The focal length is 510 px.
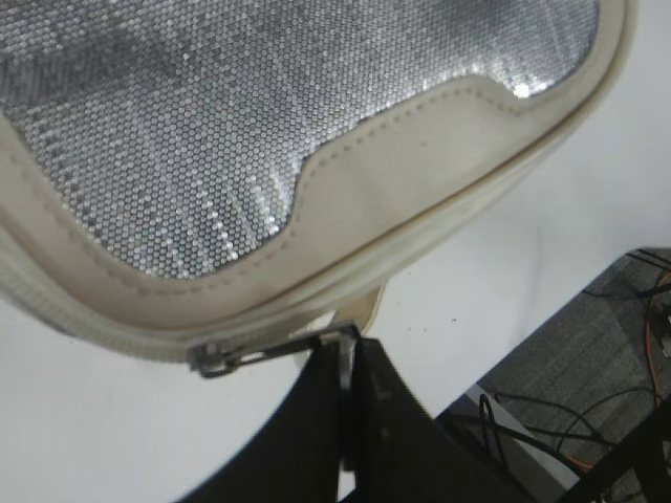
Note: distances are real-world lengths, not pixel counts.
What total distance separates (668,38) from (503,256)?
0.646 feet

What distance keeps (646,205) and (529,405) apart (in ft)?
3.676

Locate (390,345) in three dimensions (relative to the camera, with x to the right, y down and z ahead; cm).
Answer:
(3.0, 6.0, 28.0)

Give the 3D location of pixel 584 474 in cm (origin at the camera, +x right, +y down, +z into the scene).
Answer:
(22.4, 21.6, 46.9)

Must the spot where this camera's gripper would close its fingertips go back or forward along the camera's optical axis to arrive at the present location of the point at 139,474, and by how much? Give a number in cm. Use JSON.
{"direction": "forward", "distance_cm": 11.6}

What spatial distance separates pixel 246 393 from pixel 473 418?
1.406ft

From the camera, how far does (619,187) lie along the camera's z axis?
336 mm

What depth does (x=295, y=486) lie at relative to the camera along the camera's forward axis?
0.065 meters

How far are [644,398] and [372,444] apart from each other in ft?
5.527

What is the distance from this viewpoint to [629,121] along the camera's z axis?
0.339 meters

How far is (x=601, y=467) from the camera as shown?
1.488 feet

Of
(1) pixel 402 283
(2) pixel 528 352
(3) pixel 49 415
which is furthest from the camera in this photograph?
(2) pixel 528 352

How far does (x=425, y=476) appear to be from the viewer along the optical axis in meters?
0.068

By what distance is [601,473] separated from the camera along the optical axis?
0.453m

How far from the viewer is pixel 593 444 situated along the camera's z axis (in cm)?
138.3

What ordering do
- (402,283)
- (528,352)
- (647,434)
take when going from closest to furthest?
(402,283) → (647,434) → (528,352)

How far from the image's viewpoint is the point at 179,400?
0.799 ft

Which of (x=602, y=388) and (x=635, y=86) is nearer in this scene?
(x=635, y=86)

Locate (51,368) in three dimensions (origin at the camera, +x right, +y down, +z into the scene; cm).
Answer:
(-12.4, 5.9, 22.7)

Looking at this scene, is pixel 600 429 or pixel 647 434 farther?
pixel 600 429

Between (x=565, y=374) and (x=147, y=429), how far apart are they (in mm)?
1356

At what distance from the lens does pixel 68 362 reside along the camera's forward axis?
0.230 m

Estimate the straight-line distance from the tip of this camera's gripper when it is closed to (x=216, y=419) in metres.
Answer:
0.152

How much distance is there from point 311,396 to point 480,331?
227 millimetres

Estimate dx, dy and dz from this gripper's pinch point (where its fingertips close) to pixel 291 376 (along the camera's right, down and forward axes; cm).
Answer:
(-2.4, 4.1, 14.1)

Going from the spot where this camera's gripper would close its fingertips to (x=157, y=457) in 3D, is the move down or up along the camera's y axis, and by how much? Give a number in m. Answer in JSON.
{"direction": "down", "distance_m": 0.071}

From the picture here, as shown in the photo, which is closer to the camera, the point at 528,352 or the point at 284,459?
the point at 284,459
